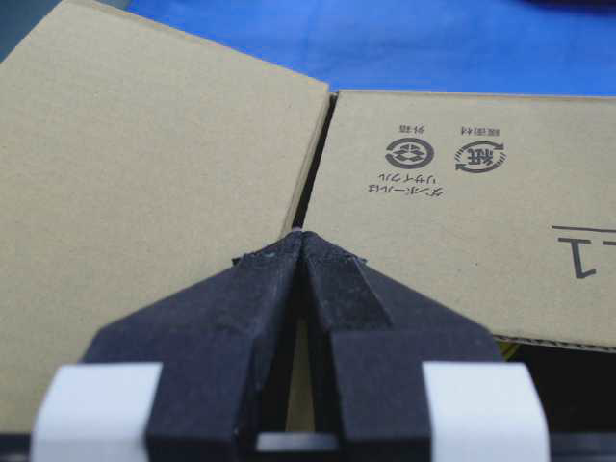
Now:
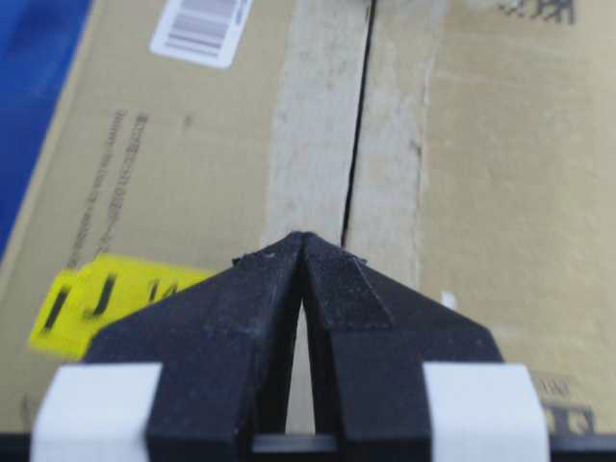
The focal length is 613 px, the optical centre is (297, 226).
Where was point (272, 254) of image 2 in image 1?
on the gripper
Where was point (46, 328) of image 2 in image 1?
out of view
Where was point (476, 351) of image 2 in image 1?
on the gripper
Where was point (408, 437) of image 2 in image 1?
on the gripper
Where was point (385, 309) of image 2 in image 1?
on the gripper
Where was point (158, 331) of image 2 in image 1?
on the gripper
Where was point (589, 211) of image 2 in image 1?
out of view
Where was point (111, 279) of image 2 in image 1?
out of view
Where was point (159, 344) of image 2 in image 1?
on the gripper
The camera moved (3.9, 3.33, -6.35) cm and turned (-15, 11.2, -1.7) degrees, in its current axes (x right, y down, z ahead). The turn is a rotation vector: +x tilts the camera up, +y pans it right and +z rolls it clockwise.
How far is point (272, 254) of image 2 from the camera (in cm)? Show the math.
Same point in image 1: it moves with the camera, so can't triangulate
Depth by eye ≈ 12.7 cm
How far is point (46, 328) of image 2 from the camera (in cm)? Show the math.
Same point in image 1: out of view, so can't triangulate
Depth by eye ≈ 17.9 cm
